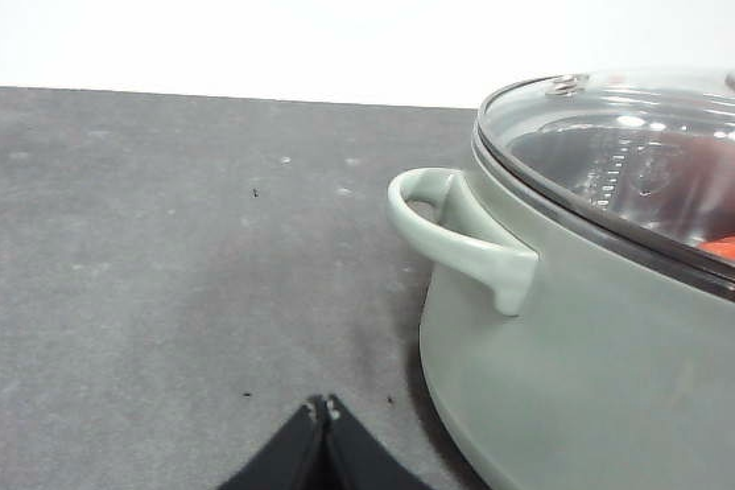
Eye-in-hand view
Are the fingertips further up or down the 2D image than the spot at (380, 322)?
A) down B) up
A) down
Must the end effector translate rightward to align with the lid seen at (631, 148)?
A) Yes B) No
A) Yes
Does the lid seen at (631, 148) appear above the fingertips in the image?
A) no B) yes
B) yes
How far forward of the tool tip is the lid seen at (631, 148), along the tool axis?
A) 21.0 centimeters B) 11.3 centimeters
A) 21.0 centimeters
